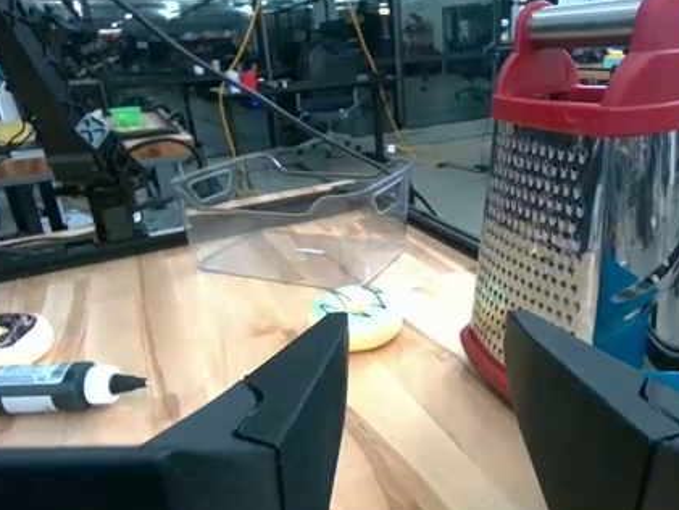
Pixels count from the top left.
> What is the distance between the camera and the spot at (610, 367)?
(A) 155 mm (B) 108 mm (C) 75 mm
C
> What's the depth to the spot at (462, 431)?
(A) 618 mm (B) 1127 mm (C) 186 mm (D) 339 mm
D
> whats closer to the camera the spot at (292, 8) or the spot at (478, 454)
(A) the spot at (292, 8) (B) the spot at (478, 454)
B
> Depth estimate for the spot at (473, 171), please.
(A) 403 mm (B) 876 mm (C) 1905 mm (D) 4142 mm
D
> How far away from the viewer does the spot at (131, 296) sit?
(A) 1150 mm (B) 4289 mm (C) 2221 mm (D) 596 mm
D
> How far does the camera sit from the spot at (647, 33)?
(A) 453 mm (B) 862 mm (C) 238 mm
C
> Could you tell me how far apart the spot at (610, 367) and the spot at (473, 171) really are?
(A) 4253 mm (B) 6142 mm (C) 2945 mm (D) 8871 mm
A
